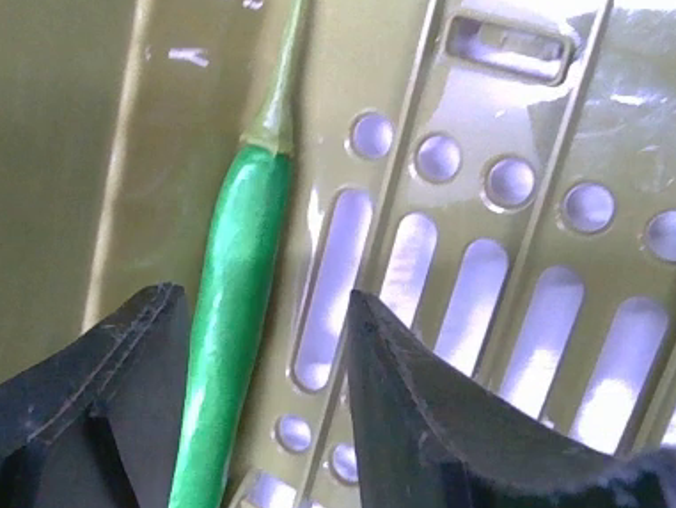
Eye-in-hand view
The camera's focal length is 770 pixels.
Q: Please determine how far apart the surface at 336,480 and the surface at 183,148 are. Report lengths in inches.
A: About 3.6 inches, straight-line.
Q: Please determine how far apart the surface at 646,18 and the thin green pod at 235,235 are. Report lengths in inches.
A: About 4.0 inches, straight-line.
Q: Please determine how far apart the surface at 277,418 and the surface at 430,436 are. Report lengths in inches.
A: About 5.0 inches, straight-line.
